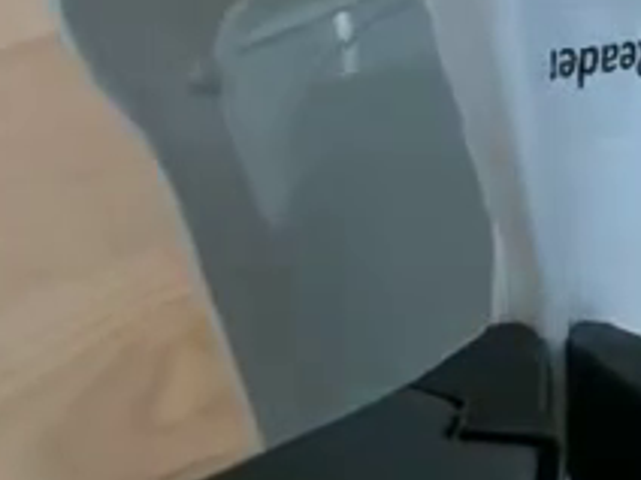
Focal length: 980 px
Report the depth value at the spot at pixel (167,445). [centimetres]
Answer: Looks like 21.7 cm.
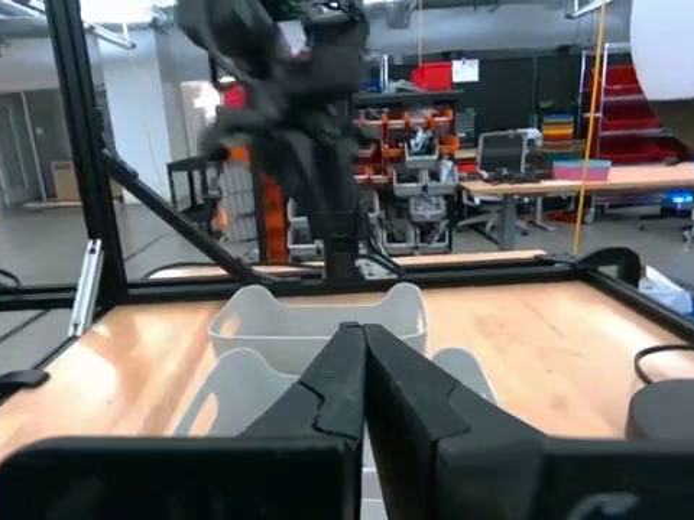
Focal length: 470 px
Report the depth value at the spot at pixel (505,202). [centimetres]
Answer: Looks like 272.1 cm.
